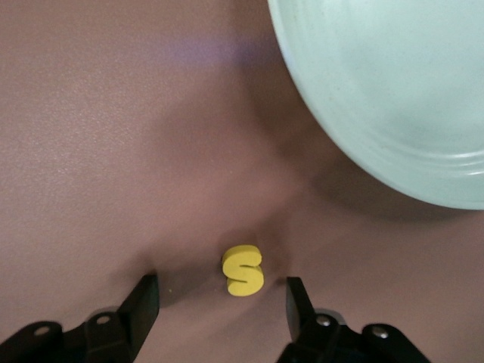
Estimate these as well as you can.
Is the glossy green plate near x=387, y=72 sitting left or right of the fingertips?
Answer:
Right.
